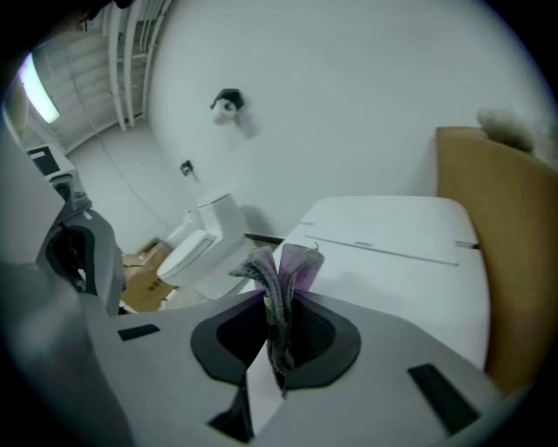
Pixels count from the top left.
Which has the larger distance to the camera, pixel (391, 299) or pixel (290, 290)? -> Pixel (391, 299) is further.
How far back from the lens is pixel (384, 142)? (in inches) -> It's 13.3 inches away.
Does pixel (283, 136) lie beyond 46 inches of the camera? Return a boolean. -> False
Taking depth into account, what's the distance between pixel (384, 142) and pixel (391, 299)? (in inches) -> I'd say 19.0 inches.
